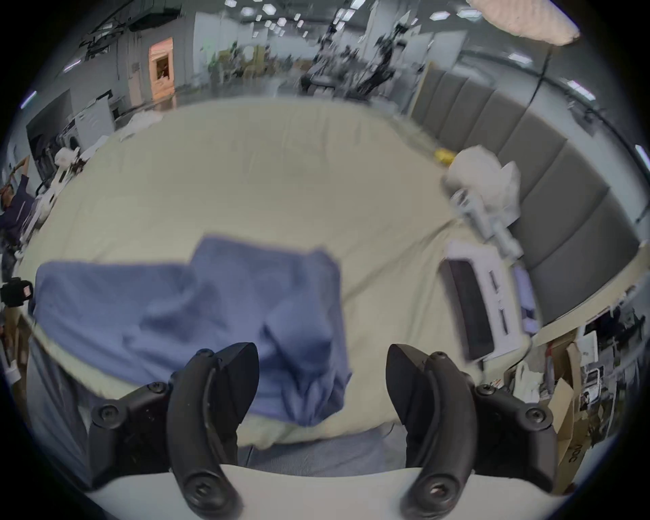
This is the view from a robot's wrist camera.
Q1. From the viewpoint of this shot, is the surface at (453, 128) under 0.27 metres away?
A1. No

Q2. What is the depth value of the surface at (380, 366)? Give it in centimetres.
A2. Maybe 18.1 centimetres.

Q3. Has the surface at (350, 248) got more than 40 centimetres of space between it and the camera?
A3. No

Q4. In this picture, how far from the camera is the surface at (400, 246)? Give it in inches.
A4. 10.8 inches, roughly.

